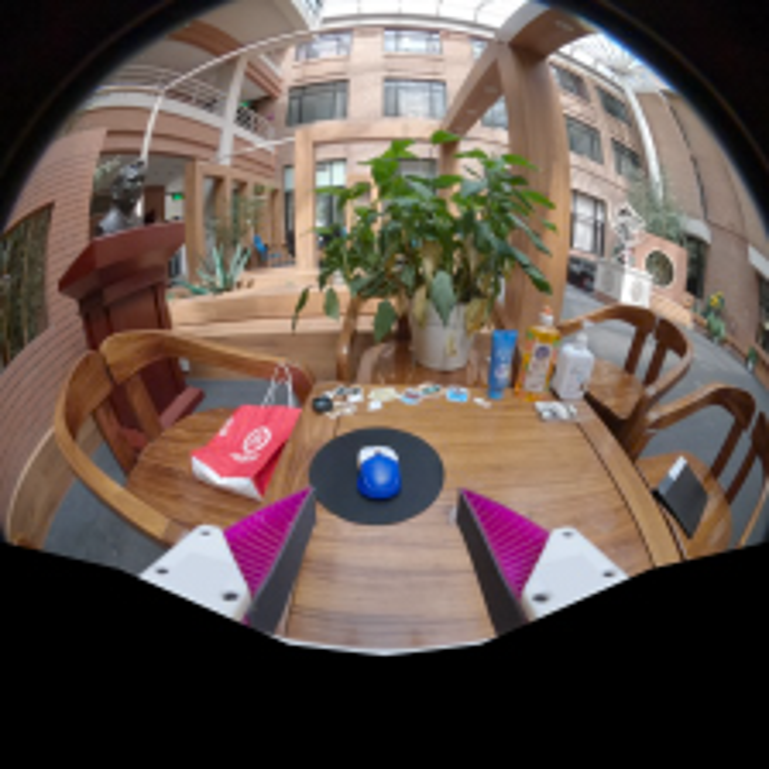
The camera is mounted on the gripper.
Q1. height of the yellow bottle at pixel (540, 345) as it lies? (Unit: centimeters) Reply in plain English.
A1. Its top is 19.7 centimetres up.

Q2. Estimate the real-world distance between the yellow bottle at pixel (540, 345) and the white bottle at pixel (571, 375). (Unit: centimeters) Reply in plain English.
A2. roughly 12.9 centimetres

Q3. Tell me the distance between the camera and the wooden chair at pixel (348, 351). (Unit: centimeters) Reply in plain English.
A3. 97.0 centimetres or so.

